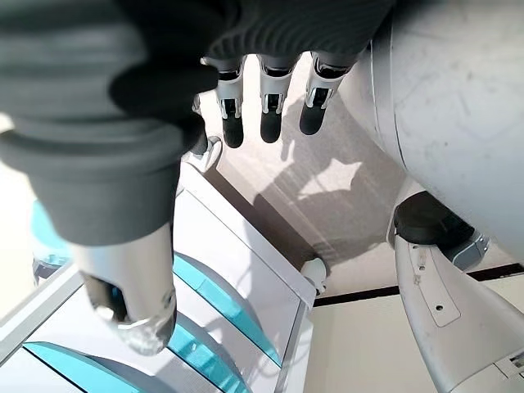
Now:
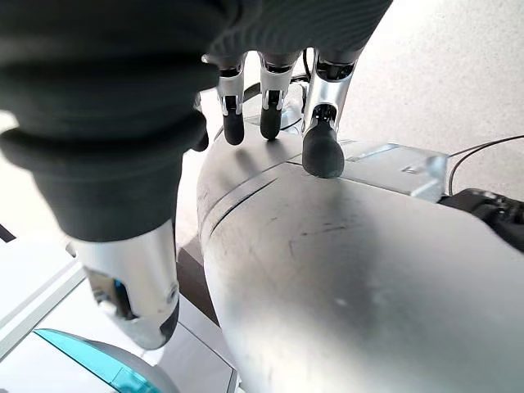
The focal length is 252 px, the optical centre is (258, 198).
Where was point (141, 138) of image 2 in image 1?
on the gripper
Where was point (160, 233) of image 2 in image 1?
on the gripper
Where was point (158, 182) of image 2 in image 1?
on the gripper
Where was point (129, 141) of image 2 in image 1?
on the gripper
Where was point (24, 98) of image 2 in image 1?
on the gripper
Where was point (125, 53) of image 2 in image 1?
on the gripper
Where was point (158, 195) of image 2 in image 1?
on the gripper
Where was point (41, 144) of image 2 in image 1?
on the gripper
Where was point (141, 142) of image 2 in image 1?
on the gripper
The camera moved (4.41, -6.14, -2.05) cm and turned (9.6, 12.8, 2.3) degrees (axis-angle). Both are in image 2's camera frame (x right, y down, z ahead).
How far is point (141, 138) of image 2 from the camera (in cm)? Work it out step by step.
In image 1: it moves with the camera, so can't triangulate
Depth by eye ≈ 4.8 cm
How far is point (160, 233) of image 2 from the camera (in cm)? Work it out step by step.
In image 1: it moves with the camera, so can't triangulate
Depth by eye ≈ 6.3 cm
